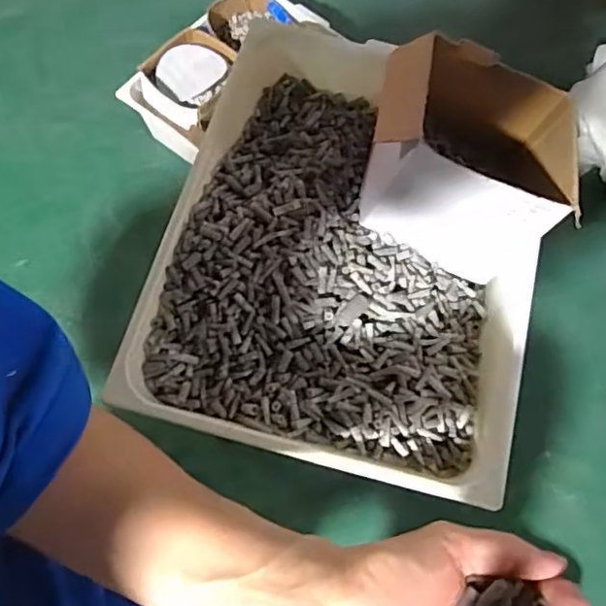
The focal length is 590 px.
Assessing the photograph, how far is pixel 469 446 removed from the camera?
1.439ft

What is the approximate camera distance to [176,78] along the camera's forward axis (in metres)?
0.96

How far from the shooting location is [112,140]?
1.04 meters

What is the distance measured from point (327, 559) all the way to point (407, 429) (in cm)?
18.1

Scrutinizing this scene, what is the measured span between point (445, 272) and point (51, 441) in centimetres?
31.5

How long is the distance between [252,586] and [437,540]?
82 millimetres

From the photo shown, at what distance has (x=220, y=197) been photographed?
0.47 metres

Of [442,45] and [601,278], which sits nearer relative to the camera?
[442,45]

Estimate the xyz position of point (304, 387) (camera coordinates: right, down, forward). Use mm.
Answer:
(1, 61, 430)

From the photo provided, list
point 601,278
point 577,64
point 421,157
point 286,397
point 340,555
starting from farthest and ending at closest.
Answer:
1. point 577,64
2. point 601,278
3. point 286,397
4. point 421,157
5. point 340,555

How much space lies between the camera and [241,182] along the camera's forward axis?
472 mm

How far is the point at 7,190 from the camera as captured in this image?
1035 mm

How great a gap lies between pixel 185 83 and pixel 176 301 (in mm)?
632

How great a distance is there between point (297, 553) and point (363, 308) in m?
0.21

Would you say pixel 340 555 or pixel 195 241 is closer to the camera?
pixel 340 555

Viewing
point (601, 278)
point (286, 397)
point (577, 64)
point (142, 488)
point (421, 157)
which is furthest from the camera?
point (577, 64)

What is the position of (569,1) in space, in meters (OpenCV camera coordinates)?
(0.540, -0.612, 1.147)

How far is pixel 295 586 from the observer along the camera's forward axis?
25.0 centimetres

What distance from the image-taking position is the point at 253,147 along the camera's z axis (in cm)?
51.0

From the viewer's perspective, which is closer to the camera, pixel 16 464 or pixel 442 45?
pixel 16 464

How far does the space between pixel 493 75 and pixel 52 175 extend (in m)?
0.82

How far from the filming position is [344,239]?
1.476 feet

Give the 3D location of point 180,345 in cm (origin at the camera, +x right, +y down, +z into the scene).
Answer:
(-9.0, 3.1, 44.4)
